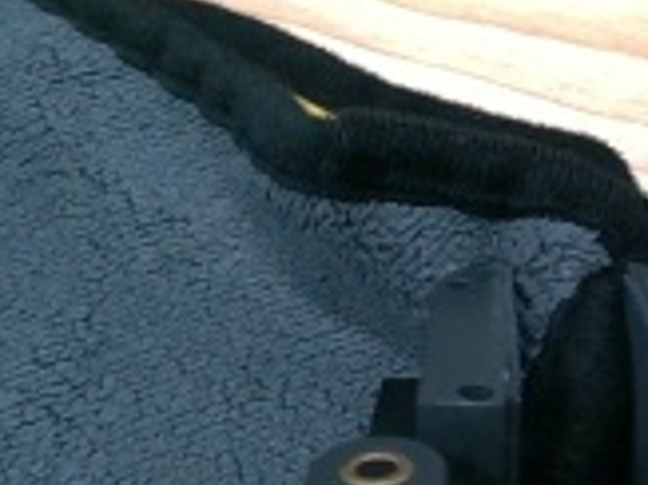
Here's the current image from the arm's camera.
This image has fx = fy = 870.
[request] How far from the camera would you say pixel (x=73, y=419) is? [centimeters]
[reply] 10.7 cm
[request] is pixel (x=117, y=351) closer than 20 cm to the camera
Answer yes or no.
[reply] yes
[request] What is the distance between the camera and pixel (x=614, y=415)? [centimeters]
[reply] 8.4 cm
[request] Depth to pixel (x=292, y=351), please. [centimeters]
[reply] 10.5 cm
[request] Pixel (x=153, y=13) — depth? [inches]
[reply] 5.7 in
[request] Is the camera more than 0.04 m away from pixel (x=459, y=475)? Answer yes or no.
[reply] yes
